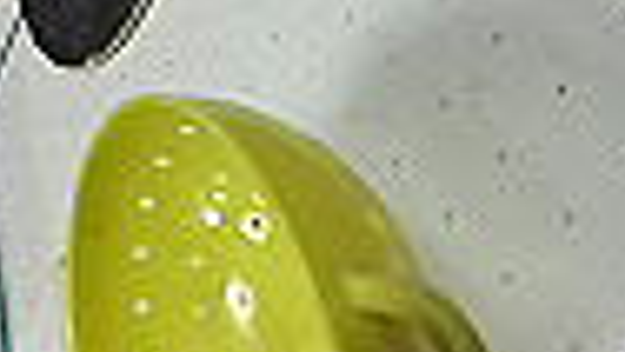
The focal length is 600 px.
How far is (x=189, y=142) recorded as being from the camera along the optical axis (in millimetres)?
175

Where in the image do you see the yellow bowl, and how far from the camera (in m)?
(229, 302), 0.205 m

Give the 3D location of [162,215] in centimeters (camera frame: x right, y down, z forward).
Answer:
(-4.9, 1.3, 19.6)

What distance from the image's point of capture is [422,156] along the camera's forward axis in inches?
7.83

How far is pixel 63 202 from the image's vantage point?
1.158 feet

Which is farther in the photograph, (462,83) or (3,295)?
(3,295)

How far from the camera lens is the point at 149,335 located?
0.201 meters

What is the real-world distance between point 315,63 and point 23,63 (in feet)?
0.837

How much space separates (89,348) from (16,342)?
0.229 meters

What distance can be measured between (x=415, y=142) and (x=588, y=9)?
0.216 ft

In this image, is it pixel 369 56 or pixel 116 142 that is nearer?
pixel 116 142

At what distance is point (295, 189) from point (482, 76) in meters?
0.091

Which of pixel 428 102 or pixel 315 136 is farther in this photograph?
pixel 315 136

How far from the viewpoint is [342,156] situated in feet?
0.724

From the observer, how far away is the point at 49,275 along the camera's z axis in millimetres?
359

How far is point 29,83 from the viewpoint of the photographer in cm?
38.5

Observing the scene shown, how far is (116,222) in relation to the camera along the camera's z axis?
0.633ft

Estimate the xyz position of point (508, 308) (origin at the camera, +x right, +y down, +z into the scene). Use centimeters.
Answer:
(5.7, 3.9, 18.0)
